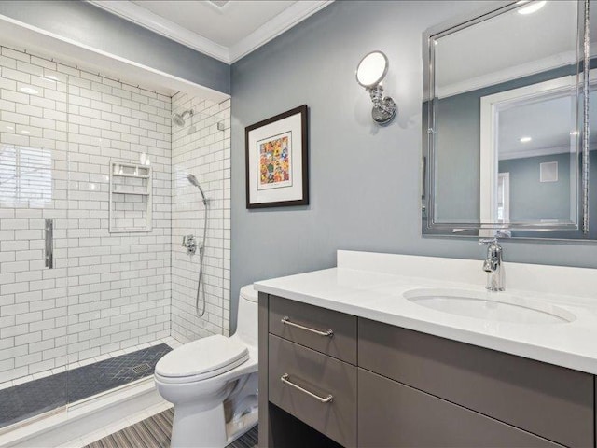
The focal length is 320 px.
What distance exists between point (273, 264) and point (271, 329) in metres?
0.89

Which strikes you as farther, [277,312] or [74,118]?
[74,118]

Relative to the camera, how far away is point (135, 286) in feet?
9.33

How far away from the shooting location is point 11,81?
7.36 ft

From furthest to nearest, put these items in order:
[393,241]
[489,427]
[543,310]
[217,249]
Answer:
[217,249], [393,241], [543,310], [489,427]

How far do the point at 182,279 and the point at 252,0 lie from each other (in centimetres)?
223

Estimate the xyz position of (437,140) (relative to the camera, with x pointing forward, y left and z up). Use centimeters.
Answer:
(137, -61, 36)

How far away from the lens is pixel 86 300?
262 centimetres

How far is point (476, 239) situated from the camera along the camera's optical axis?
1.26 meters

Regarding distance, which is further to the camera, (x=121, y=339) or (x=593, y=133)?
(x=121, y=339)

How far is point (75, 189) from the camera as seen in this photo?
2.56m

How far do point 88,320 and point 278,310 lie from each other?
7.38 feet

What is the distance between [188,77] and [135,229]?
4.73ft

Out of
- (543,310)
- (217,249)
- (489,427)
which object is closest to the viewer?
(489,427)

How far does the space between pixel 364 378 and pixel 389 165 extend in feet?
3.16

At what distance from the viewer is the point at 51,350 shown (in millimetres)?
2436

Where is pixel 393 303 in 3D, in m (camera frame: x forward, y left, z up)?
(0.96, -0.29, -0.24)

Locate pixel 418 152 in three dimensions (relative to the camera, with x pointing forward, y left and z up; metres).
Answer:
(1.41, -0.54, 0.32)

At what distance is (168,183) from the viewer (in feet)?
9.75

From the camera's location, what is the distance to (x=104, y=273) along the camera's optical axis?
2.70 m

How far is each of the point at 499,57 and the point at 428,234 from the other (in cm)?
75

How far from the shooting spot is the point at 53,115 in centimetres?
244

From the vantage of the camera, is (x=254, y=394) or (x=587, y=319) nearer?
(x=587, y=319)
